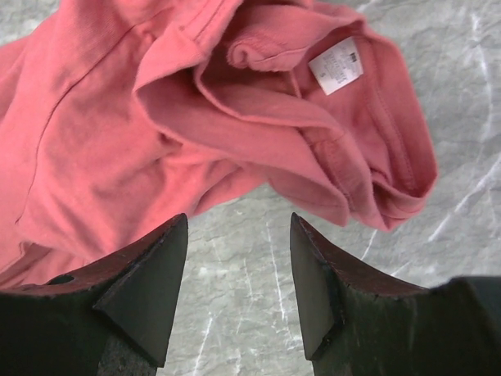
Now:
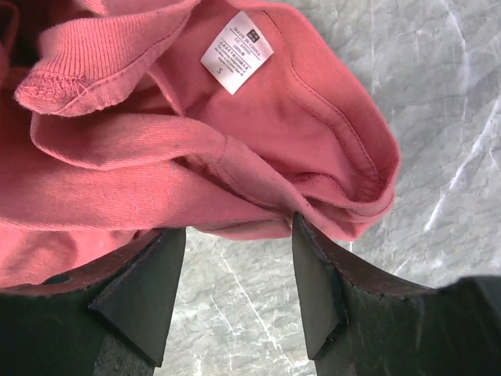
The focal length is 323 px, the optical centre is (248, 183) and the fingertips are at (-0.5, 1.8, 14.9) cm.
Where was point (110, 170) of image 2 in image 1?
[246, 121]
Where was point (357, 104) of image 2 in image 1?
[414, 127]
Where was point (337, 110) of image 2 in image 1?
[397, 129]
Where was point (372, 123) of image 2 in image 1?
[421, 143]
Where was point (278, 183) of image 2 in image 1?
[365, 171]
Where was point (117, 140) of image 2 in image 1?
[252, 103]
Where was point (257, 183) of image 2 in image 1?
[354, 167]
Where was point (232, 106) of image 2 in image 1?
[322, 104]
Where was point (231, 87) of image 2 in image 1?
[327, 89]
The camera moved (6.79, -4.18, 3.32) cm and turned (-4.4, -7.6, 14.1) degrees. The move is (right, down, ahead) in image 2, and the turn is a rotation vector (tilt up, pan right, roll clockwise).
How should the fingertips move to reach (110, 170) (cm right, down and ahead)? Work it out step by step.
Match in image 1: (246, 121)
Lens distortion: small
With the camera's turn undone = (246, 121) rotated by (4.4, 7.6, -14.1) degrees = (270, 92)
Shift in x = 270 − 110 = 160 px
Pixels from centre = 270 − 248 = 22 px
Depth = (focal length × move right − pixels from centre × move ahead) ÷ shift = (323 × 6.79 − 22 × 3.32) ÷ 160 = (2193.17 − 73.04) ÷ 160 = 2120.13 ÷ 160 = 13.3 cm
Right of the camera = (x − centre x) × depth ÷ focal length = (110 − 248) × 13.3 ÷ 323 = -5.7 cm
Down from the camera = (y − centre y) × depth ÷ focal length = (170 − 183) × 13.3 ÷ 323 = -0.5 cm
Offset = (right, down, depth) − fingertips = (-5.7, -0.5, 13.3) − (-0.5, 1.8, 14.9) = (-5.2, -2.3, -1.6) cm
Between the fingers? no
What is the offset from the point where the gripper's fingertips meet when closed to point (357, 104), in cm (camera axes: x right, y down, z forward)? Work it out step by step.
Match in image 1: (414, 127)
Lens distortion: small
With the camera's turn undone = (414, 127) rotated by (4.4, 7.6, -14.1) degrees = (452, 47)
Shift in x = 452 − 357 = 95 px
Pixels from centre = 452 − 248 = 204 px
Depth = (focal length × move right − pixels from centre × move ahead) ÷ shift = (323 × 6.79 − 204 × 3.32) ÷ 95 = (2193.17 − 677.28) ÷ 95 = 1515.89 ÷ 95 = 16.0 cm
Right of the camera = (x − centre x) × depth ÷ focal length = (357 − 248) × 16.0 ÷ 323 = 5.4 cm
Down from the camera = (y − centre y) × depth ÷ focal length = (104 − 183) × 16.0 ÷ 323 = -3.9 cm
Offset = (right, down, depth) − fingertips = (5.4, -3.9, 16.0) − (-0.5, 1.8, 14.9) = (5.9, -5.7, 1.1) cm
Between the fingers? no
